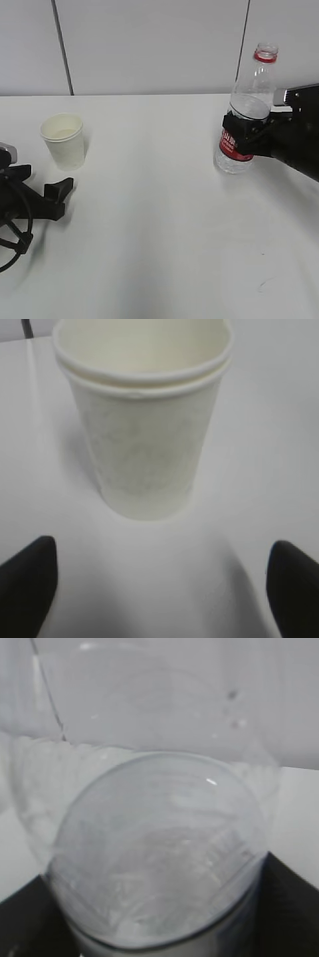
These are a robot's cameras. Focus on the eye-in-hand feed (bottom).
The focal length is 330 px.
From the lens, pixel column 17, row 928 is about 2.7 in away.
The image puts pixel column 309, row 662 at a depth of 11.8 in.
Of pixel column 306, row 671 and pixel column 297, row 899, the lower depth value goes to pixel column 297, row 899.
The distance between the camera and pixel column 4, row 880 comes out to 11.5 in.
